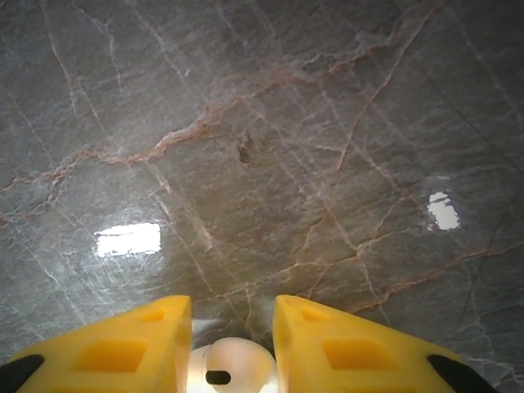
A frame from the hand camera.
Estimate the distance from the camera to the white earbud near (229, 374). 9.2 centimeters
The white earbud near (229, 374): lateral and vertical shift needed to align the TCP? left 0.1 centimeters; down 1.2 centimeters
